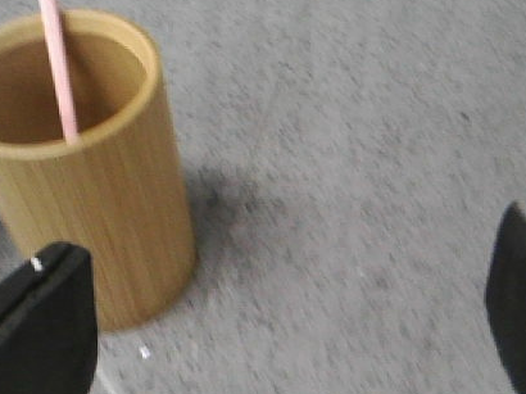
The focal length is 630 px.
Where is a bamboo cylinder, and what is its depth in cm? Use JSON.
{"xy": [105, 194], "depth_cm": 24.0}
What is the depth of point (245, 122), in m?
0.405
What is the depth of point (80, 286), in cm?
10.9
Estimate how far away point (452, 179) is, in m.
0.368
